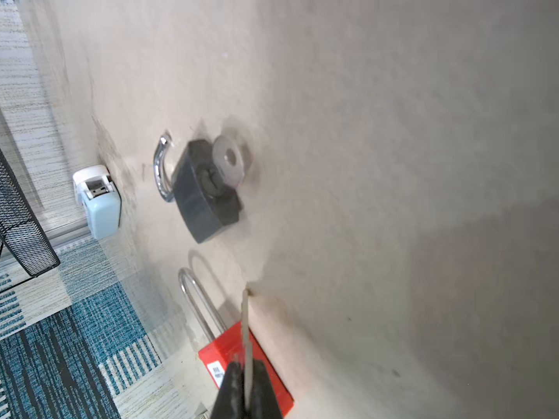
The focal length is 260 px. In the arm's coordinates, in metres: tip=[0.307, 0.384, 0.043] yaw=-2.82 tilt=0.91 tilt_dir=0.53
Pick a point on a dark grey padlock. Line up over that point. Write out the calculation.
Dark grey padlock: pixel (209, 205)
Where the gripper would land: (291, 338)
Offset right in the picture ≈ -0.032 m
Offset up in the picture ≈ 0.049 m
Picture right, in the arm's axes = (cos(yaw), sin(yaw)) = (cos(-2.82), sin(-2.82)) = (-0.949, -0.316)
Picture up, in the arm's axes = (-sin(yaw), cos(yaw)) = (0.316, -0.949)
Move = offset right · picture right + offset up · picture up = -0.032 · (-0.949, -0.316) + 0.049 · (0.316, -0.949) = (0.046, -0.036) m
New position = tip + move = (0.307, 0.384) + (0.046, -0.036) = (0.353, 0.348) m
Distance to move = √(0.046² + (-0.036)²) = 0.058 m
Lined up already (within 0.02 m)? 0.058 ≥ 0.02, so no
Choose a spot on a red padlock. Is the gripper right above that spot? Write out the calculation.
Red padlock: pixel (224, 351)
Where the gripper would land: (291, 338)
Offset right in the picture ≈ -0.022 m
Offset up in the picture ≈ -0.020 m
Picture right, in the arm's axes = (cos(yaw), sin(yaw)) = (cos(-2.82), sin(-2.82)) = (-0.949, -0.316)
Picture up, in the arm's axes = (-sin(yaw), cos(yaw)) = (0.316, -0.949)
Move = offset right · picture right + offset up · picture up = -0.022 · (-0.949, -0.316) + (-0.020) · (0.316, -0.949) = (0.015, 0.026) m
New position = tip + move = (0.307, 0.384) + (0.015, 0.026) = (0.322, 0.410) m
Distance to move = √(0.015² + 0.026²) = 0.030 m
Lined up (within 0.02 m)? 0.030 ≥ 0.02, so no
